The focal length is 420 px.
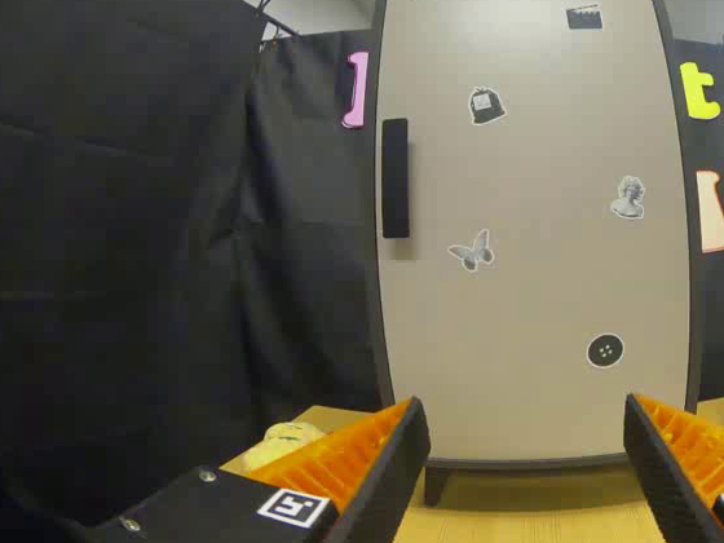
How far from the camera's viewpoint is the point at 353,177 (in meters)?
1.289

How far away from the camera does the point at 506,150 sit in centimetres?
39.9

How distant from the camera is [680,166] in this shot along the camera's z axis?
0.326 meters

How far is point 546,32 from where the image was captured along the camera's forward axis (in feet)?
1.204

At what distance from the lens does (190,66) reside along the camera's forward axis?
114.7 centimetres

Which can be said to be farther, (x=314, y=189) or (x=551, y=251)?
(x=314, y=189)

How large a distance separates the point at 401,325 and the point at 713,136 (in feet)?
4.333

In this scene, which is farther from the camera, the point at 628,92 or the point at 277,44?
the point at 277,44

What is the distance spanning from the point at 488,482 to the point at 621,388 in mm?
274

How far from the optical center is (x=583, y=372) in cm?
38.9

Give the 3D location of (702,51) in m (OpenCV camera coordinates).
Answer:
(1.177, -0.951, 0.974)

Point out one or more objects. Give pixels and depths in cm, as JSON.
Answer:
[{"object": "shut cabinet", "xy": [533, 195], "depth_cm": 39.2}]

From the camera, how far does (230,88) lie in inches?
52.32

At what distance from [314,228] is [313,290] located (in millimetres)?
197

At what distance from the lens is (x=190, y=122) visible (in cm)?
118.5

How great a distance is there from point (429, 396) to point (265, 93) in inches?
51.61

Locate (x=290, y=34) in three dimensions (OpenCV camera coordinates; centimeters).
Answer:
(-42.8, -114.6, 161.2)
